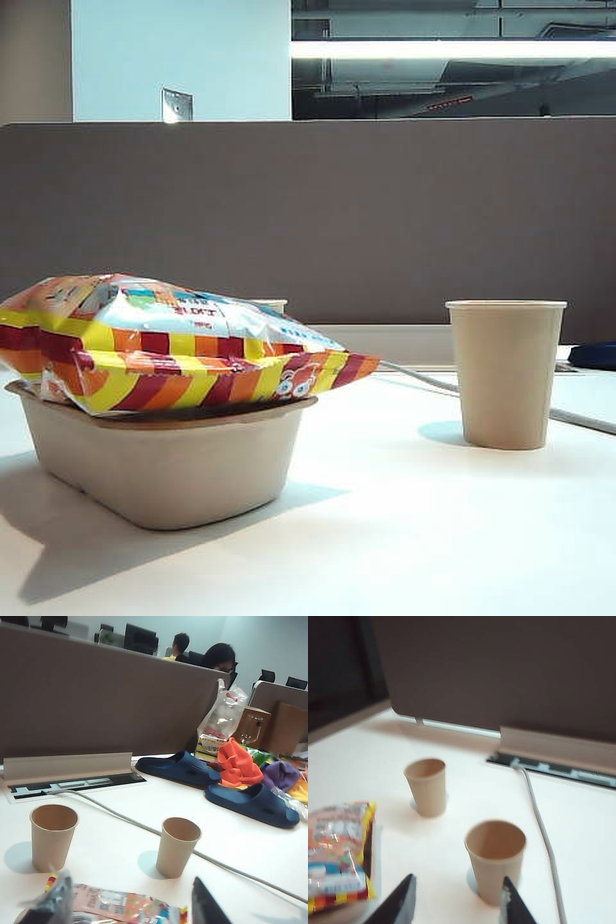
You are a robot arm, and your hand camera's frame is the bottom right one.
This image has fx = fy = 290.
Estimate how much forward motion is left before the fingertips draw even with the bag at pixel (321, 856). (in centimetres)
17.2 cm
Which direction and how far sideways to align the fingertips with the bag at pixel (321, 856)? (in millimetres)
Left 185 mm
